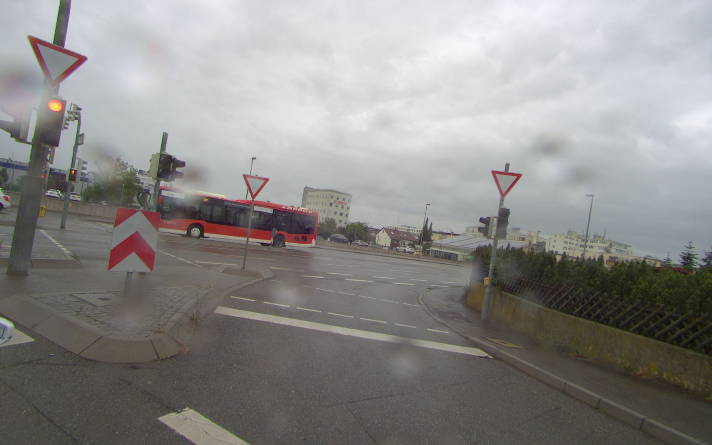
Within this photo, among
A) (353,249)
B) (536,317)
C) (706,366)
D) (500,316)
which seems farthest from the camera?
(353,249)

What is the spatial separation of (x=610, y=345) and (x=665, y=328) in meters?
0.93

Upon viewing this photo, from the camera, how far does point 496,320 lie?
10.4 meters

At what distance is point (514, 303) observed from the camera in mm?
9487

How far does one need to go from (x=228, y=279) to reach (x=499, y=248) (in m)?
8.32

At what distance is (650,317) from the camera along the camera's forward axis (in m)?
6.09

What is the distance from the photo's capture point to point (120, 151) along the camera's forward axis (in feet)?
14.2

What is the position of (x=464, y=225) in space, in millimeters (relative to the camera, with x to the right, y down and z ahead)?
(3102, -200, 10572)

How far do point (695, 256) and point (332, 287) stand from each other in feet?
119

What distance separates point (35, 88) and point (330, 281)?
984 cm

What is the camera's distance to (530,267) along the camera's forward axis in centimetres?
953

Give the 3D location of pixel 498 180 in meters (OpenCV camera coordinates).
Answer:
(3.91, -1.40, 10.15)

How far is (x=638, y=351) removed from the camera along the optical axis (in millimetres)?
6161

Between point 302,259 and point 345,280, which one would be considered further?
point 302,259

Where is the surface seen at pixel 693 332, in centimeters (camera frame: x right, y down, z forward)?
(512, 146, 558)

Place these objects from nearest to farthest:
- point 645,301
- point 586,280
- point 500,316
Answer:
point 645,301 < point 586,280 < point 500,316

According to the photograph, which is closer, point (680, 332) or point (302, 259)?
point (680, 332)

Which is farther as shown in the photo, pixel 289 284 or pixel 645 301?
pixel 289 284

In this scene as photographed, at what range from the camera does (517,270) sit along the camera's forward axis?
10367mm

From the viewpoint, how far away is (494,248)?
12562 mm

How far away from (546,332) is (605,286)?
4.95 feet

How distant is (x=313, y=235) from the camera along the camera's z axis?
95.8ft

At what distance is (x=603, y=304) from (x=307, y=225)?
2480 centimetres
